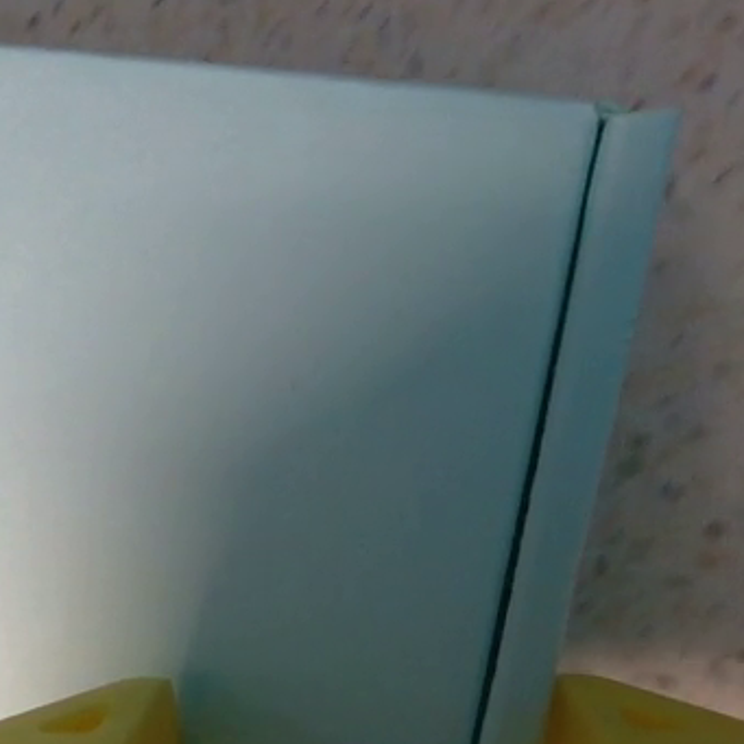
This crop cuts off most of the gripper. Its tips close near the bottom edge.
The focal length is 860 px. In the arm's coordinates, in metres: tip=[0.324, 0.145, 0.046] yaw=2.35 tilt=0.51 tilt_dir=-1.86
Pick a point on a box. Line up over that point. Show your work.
Box: at (81, 372)
Going straight down, the gripper lands at: (358, 718)
Error right in the picture ~ -0.031 m
Error up in the picture ~ 0.039 m
Picture right, in the arm's axes = (cos(yaw), sin(yaw)) = (cos(2.35), sin(2.35)) = (-0.703, 0.711)
Picture up, in the arm's axes = (-sin(yaw), cos(yaw)) = (-0.711, -0.703)
Move = error right * picture right + error up * picture up = -0.031 * (-0.703, 0.711) + 0.039 * (-0.711, -0.703) = (-0.006, -0.049) m
New position = tip + move = (0.324, 0.145) + (-0.006, -0.049) = (0.318, 0.096) m
Length of the move = sqrt((-0.006)**2 + (-0.049)**2) = 0.049 m
Already lined up (within 0.02 m)? 0.049 >= 0.02, so no
